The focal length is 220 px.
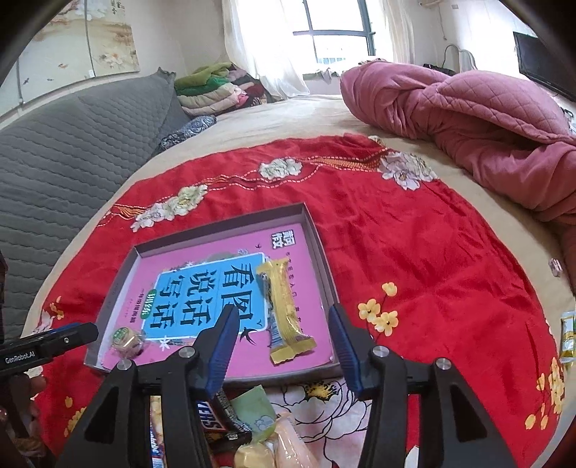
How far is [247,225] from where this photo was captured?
32.1 cm

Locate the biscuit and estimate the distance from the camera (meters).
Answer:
(124, 338), 0.191 meters

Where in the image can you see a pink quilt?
(468,115)

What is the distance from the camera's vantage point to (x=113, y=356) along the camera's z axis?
0.640ft

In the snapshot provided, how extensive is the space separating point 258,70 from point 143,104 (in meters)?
1.56

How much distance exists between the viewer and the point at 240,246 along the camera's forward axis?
0.31m

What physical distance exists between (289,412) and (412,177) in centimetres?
43.5

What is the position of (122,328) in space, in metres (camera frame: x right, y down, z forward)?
(-0.198, 0.093, 0.203)

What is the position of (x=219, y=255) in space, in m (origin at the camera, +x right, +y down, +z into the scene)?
(-0.094, 0.005, 0.304)

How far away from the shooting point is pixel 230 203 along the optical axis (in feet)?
1.26

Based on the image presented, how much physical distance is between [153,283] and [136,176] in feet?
2.33

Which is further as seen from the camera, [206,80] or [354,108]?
[206,80]

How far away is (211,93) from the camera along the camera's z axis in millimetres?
1373

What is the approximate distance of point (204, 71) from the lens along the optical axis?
1.27m

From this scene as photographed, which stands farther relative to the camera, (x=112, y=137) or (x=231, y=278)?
(x=112, y=137)

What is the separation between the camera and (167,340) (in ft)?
0.70

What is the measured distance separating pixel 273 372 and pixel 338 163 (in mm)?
405

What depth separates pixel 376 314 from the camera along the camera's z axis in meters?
0.20

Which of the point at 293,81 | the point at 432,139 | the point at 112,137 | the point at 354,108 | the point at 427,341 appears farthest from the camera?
the point at 293,81

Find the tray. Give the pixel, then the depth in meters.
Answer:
[223, 223], 0.317 meters

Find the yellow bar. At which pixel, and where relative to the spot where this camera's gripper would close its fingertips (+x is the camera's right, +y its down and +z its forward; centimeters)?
(281, 288), offset (-0.5, -0.2, 7.9)

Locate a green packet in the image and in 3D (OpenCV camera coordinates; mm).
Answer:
[252, 410], at (-25, 118, 133)
